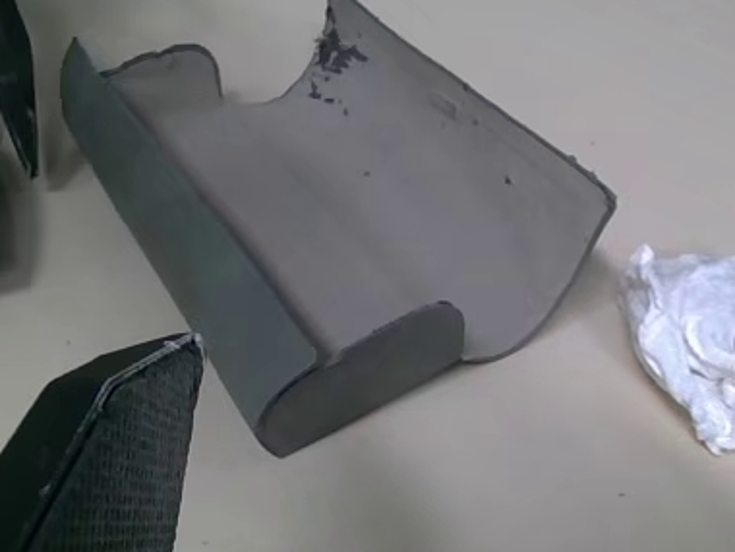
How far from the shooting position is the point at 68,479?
0.064m

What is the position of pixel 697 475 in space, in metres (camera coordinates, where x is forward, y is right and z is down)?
(0.194, 0.087, 0.052)

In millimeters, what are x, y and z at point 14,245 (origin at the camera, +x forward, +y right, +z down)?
(242, -110, -9)

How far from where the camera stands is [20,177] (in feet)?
0.878

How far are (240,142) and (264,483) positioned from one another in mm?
148

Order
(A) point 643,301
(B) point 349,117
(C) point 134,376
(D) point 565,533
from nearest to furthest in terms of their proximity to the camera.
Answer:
(C) point 134,376, (D) point 565,533, (A) point 643,301, (B) point 349,117

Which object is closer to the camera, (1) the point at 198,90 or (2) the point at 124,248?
(2) the point at 124,248

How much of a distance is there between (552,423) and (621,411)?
0.071 feet

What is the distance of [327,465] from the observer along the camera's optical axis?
189 mm

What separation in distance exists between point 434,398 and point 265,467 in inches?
1.96

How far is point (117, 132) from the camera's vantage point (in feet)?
0.786

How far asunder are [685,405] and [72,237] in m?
0.193

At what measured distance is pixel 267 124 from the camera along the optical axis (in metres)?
0.300

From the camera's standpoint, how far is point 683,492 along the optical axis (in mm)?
190

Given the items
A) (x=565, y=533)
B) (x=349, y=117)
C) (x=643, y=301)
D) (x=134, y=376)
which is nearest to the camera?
(x=134, y=376)

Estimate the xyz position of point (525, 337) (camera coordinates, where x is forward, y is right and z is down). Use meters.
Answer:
(0.226, 0.047, 0.019)

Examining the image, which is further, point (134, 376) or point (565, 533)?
point (565, 533)

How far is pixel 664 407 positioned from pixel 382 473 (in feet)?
0.277

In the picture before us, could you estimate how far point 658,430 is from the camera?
8.05 inches

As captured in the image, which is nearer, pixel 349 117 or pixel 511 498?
pixel 511 498

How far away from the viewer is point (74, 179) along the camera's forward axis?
26.9cm

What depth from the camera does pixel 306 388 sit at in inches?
7.19

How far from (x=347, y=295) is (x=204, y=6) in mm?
208
